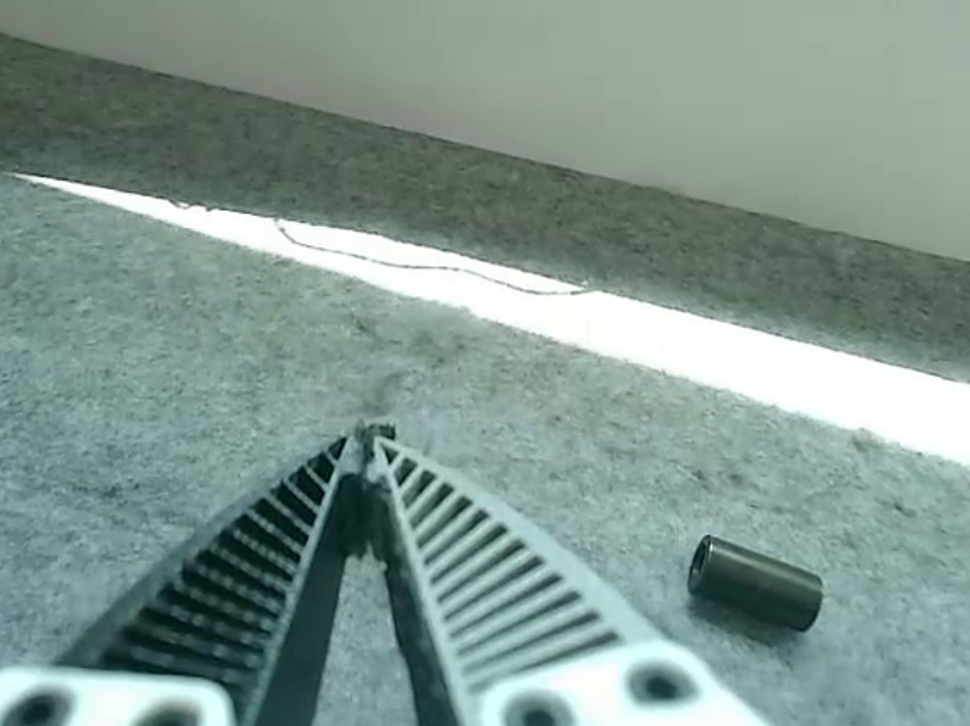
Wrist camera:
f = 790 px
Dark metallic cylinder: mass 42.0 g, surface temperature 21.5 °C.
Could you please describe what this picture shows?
A ribbed two-fingered gripper points across a grey, carpet-like surface with a short dark metallic cylinder lying to the right, a bright strip of light crossing the surface, and a plain pale area behind.

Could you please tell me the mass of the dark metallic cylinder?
The mass of the dark metallic cylinder is 42.0 g.

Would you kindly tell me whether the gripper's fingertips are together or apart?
Together at the tips

Planning a pinch grasp on the sleeve at <755, 581>: how wide is it? (Unit: cm) A rough figure will do. Answer in JSON.
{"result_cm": 2}

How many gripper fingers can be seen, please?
Two

